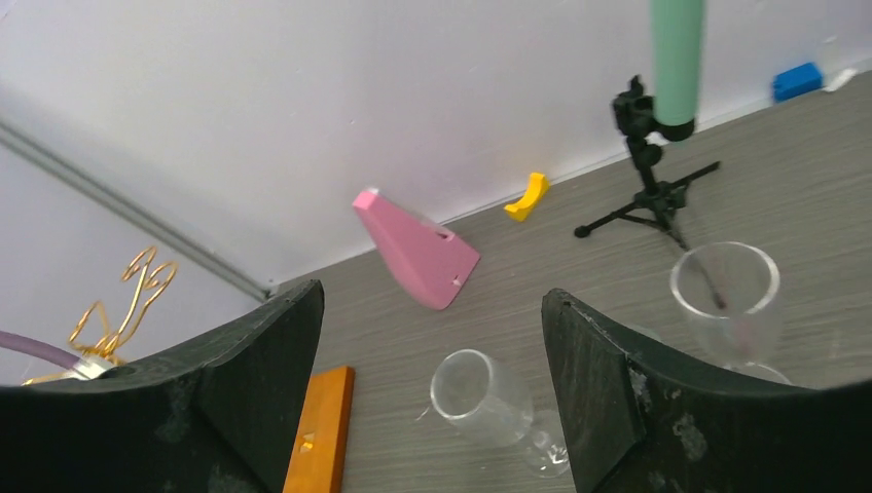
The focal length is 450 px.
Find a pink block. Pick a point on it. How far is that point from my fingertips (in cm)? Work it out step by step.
Where the fingertips would meet: pixel (429, 298), depth ~ 14.9 cm
Pink block: pixel (431, 261), depth ~ 62.8 cm
Forward = object depth - fingertip depth = 62.8 - 14.9 = 47.9 cm
Right of the fingertips ~ -0.7 cm
Down from the fingertips ~ 0.2 cm
Distance = sqrt(forward**2 + right**2 + down**2) = sqrt(47.9**2 + (-0.7)**2 + 0.2**2) = 47.9 cm
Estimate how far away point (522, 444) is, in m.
0.483
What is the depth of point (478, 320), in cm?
61.5
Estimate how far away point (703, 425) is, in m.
0.059
